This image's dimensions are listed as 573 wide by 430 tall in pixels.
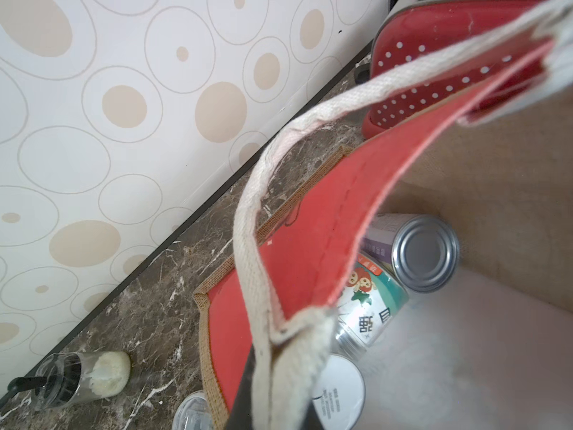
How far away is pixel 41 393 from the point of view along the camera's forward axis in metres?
0.30

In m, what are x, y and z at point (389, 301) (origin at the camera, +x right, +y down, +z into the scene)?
(0.107, 0.085, 0.260)

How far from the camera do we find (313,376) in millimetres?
61

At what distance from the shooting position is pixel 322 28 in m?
0.46

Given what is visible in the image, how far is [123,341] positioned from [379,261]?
0.46 m

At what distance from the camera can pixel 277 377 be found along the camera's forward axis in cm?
6.3

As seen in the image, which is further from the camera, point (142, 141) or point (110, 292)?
point (110, 292)

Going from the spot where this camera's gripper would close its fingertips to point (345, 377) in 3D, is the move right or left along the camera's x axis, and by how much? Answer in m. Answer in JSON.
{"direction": "right", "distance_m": 0.060}

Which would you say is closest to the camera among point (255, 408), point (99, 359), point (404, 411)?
point (255, 408)

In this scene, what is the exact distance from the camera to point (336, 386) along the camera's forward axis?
8.79 inches

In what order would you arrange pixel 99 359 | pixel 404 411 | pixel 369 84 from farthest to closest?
pixel 99 359
pixel 404 411
pixel 369 84

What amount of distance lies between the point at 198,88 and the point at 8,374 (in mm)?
675

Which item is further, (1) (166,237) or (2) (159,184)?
(1) (166,237)

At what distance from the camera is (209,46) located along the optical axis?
1.182 feet

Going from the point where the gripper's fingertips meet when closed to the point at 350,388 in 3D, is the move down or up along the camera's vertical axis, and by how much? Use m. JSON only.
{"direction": "down", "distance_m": 0.102}

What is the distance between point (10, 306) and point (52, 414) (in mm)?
200

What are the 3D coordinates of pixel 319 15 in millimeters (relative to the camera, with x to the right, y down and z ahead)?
(59, -341, 443)

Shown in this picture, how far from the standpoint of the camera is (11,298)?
0.39 meters

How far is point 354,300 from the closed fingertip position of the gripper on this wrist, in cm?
18.4

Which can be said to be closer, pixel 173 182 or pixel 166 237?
pixel 173 182

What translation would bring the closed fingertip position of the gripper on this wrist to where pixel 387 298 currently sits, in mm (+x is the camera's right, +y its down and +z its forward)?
(111, 32, 165)

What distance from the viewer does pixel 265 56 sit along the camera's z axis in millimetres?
426

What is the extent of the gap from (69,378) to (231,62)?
0.50 metres

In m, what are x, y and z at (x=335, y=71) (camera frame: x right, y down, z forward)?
(0.107, -0.299, 0.542)

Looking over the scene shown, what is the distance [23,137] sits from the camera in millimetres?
285

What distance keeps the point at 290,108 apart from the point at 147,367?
0.54 meters

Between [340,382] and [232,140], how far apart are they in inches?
16.51
